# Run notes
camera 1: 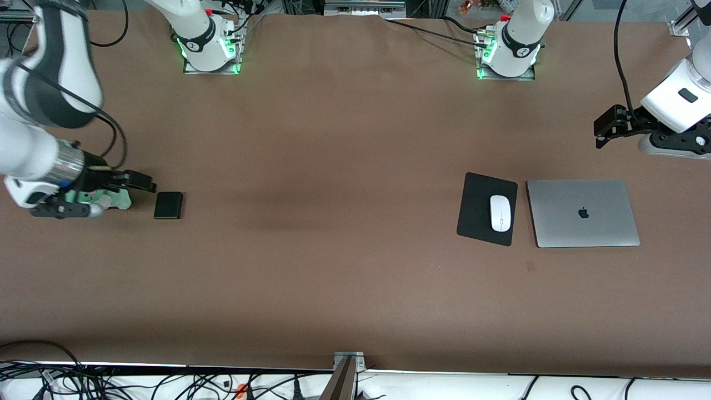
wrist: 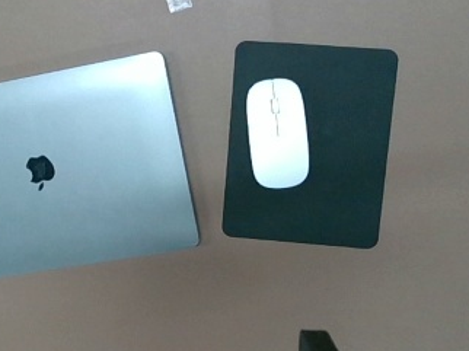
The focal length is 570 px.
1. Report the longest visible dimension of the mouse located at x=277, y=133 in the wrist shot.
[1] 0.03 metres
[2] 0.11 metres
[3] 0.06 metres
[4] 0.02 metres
2
